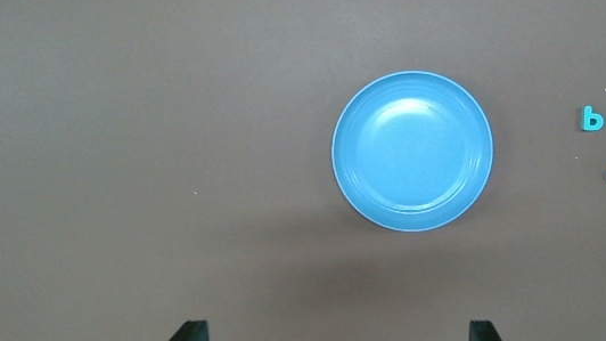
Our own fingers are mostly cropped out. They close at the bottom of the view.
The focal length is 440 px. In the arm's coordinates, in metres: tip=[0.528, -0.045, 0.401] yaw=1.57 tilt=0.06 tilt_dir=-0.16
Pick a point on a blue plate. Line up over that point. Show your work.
Blue plate: at (412, 149)
Where the gripper would land: (362, 167)
Error right in the image ~ 0.064 m
Error up in the image ~ 0.020 m
Image right, in the arm's axes = (cos(yaw), sin(yaw)) = (cos(1.57), sin(1.57)) = (0.001, 1.000)
Image up, in the arm's axes = (-sin(yaw), cos(yaw)) = (-1.000, 0.001)
Move = error right * image right + error up * image up = 0.064 * (0.001, 1.000) + 0.020 * (-1.000, 0.001) = (-0.020, 0.064) m
Goal = tip + move = (0.528, -0.045) + (-0.020, 0.064) = (0.508, 0.019) m
Length of the move = sqrt((-0.020)**2 + 0.064**2) = 0.067 m
Lined up to begin with (within 0.02 m)? 0.067 >= 0.02, so no
